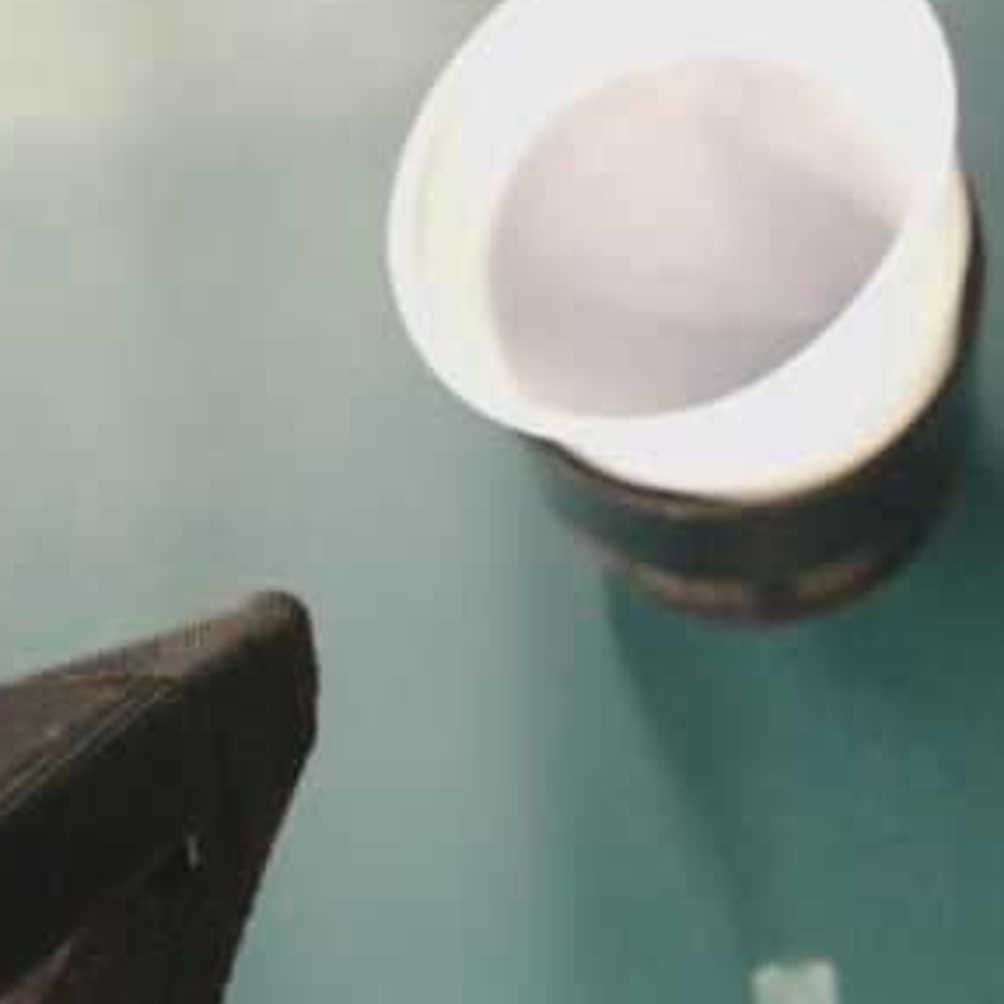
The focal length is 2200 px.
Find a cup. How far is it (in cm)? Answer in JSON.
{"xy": [683, 229], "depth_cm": 32.2}
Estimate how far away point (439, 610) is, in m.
0.356
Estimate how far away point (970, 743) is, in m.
0.343
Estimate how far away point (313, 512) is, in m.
0.362
